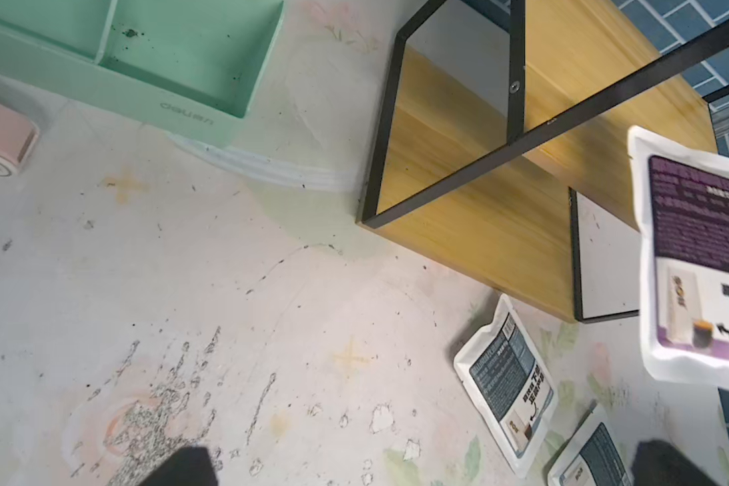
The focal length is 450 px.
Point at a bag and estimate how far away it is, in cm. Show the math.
Position in the image: (712, 282)
Edge pixels: (706, 152), (721, 387)
Span in the image = sqrt((721 - 706)^2 + (387 - 152)^2) = 235 px
True span ≈ 12.9 cm
Distance = focal length * true span / span in the image = 450 * 12.9 / 235 = 24.7 cm
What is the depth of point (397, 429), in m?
0.34
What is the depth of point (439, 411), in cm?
36.9
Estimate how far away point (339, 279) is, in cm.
34.8
